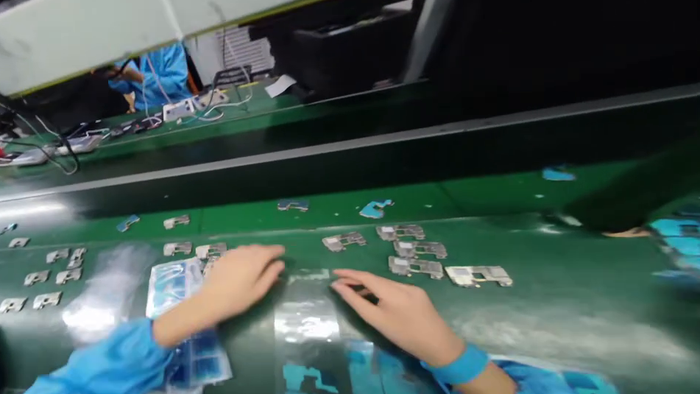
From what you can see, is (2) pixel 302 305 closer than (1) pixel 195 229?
Yes

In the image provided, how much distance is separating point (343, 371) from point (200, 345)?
20.6cm

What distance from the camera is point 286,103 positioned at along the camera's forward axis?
93.9 centimetres

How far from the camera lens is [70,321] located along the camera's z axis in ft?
0.797

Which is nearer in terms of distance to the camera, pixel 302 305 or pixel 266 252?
pixel 266 252

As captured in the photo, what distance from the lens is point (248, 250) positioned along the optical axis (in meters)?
0.322

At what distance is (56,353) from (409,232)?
712 millimetres

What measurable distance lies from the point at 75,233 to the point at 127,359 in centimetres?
55.0

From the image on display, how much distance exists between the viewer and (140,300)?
0.302 m

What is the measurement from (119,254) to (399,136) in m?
0.786

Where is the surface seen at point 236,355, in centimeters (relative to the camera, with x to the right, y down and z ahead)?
(-14.2, 31.1, 29.0)

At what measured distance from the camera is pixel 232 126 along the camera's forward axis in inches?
33.62

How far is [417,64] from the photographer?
0.940m

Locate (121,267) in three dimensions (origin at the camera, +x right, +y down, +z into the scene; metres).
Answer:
(-0.455, 0.198, 0.343)

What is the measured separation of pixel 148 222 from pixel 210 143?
93.1 centimetres

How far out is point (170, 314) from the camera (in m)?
0.223

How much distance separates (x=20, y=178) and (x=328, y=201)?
156.9 cm

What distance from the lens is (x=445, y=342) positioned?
31.0 centimetres

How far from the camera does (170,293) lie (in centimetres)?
32.0

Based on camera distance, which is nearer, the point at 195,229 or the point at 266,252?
the point at 266,252

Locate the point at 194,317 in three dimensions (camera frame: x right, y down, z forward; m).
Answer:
(-0.172, 0.199, 0.229)
